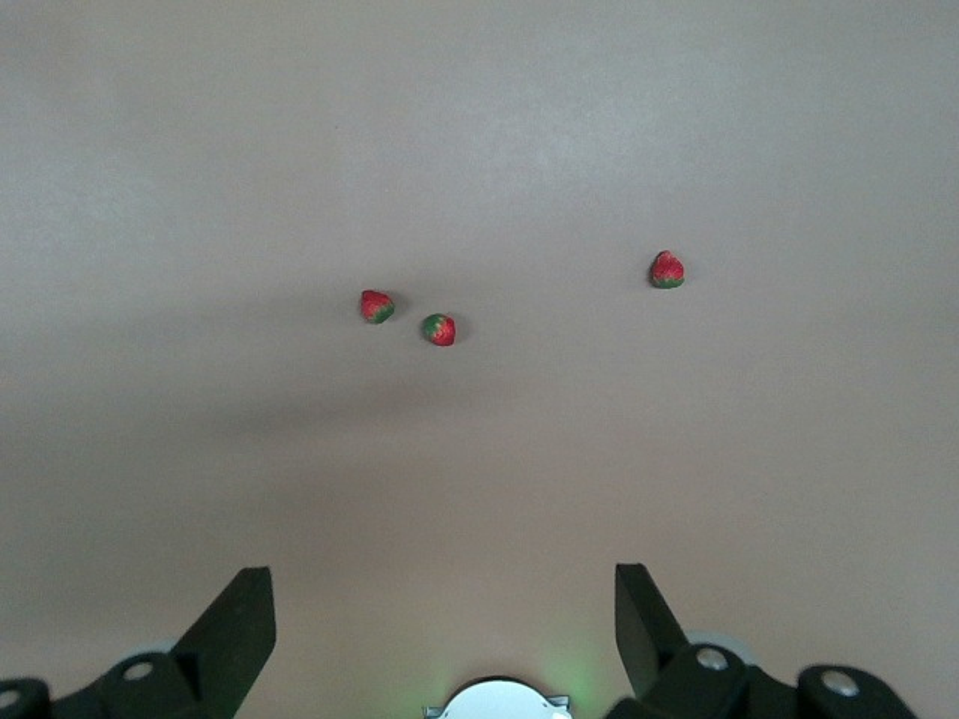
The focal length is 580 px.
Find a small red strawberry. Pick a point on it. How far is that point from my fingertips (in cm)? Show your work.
Where the fingertips would meet: at (445, 572), depth ≈ 16.4 cm
Small red strawberry: at (667, 268), depth ≈ 58.3 cm
Ahead = object depth - fingertip depth = 58.3 - 16.4 = 41.9 cm
Right of the fingertips ≈ 19.6 cm
Down from the fingertips ≈ -15.3 cm
Total distance = sqrt(ahead^2 + right^2 + down^2) = sqrt(41.9^2 + 19.6^2 + (-15.3)^2) = 48.7 cm
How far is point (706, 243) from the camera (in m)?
0.596
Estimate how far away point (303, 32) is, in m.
0.540
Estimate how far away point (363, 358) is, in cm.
62.6
